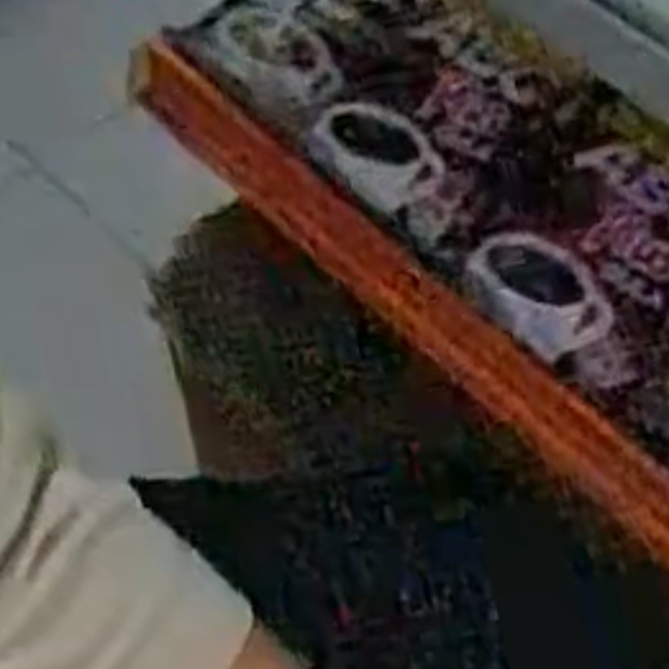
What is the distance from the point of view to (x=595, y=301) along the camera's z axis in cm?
55.4

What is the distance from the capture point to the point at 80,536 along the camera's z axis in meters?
0.346

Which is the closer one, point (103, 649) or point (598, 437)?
point (103, 649)

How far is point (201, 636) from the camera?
1.156 feet

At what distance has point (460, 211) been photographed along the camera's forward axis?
57.9 centimetres

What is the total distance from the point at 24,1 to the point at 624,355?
1.509 ft

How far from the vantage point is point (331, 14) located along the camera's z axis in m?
0.648

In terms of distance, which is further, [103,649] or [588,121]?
[588,121]

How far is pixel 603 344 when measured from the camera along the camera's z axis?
555 mm

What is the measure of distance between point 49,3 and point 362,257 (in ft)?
1.107

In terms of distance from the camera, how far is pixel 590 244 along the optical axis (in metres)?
0.569

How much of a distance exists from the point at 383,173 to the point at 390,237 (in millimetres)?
25

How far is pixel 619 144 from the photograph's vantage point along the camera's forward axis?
22.43 inches

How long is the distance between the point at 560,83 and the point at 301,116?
0.333 ft

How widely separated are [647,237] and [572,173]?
36mm

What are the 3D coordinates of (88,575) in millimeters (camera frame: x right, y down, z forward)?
(-53, 51, 343)

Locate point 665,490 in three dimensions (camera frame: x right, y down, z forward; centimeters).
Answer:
(11.7, 5.5, 55.7)

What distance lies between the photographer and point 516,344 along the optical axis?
1.886ft

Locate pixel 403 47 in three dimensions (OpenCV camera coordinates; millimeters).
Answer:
(27, -114, 614)

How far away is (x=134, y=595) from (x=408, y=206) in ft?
0.877
